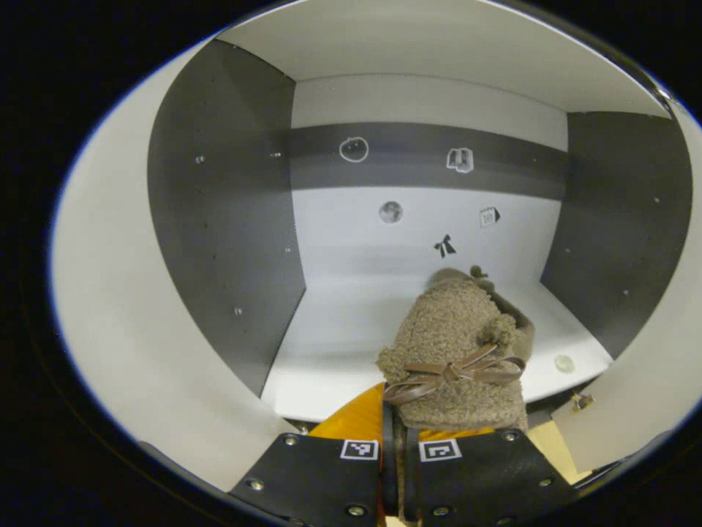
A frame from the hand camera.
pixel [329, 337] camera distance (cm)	34.1
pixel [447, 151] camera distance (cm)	30.9
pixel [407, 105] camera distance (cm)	28.1
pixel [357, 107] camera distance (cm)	29.9
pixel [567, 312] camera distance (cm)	29.8
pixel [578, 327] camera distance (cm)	25.7
